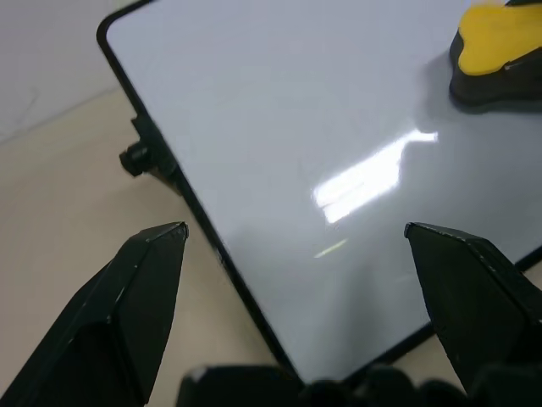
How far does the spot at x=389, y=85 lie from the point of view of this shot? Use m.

0.147

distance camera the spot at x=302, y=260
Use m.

0.130

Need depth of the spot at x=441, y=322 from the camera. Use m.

0.084

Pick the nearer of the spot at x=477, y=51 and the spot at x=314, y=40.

spot at x=477, y=51

